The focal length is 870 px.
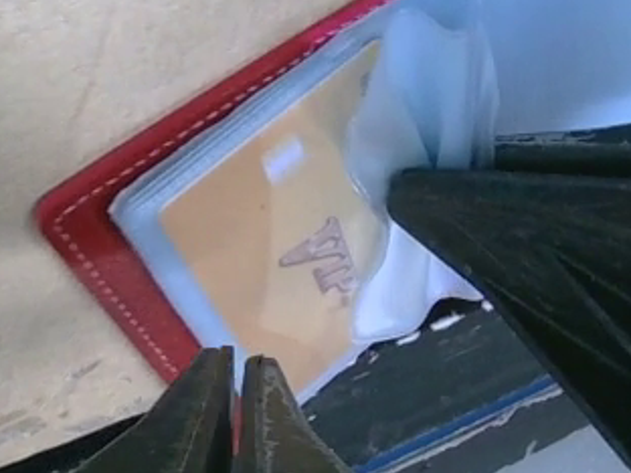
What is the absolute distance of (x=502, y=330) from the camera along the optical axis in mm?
278

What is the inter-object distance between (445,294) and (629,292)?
86mm

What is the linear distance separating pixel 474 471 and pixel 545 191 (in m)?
0.200

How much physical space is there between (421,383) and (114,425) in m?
0.103

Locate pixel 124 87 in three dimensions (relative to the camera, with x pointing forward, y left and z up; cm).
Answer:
(14.3, 3.2, 2.5)

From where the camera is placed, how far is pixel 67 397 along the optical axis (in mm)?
188

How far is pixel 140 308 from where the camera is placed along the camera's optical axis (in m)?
0.178

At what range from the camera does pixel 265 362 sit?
0.139 m

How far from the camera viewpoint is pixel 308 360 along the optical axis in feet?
0.698

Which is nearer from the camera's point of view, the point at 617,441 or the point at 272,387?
the point at 272,387

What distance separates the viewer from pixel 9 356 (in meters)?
0.170

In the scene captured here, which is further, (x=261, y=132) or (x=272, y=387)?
(x=261, y=132)

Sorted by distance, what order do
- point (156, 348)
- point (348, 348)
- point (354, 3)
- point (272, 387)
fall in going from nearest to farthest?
point (272, 387), point (354, 3), point (156, 348), point (348, 348)

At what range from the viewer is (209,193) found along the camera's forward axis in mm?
162

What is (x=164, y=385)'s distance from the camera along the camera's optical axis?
205 millimetres

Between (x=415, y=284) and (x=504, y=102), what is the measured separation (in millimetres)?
50

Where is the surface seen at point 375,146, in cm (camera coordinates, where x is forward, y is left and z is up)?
(17.6, -1.2, 1.8)

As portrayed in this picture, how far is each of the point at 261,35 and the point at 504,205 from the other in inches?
2.19

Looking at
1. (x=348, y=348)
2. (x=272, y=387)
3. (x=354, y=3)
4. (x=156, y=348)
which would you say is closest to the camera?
(x=272, y=387)

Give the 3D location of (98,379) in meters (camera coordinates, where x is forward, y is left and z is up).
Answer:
(0.190, 0.048, -0.031)

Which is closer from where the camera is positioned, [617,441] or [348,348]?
[617,441]

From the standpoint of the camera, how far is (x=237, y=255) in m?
0.176

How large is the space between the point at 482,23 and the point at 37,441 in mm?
131
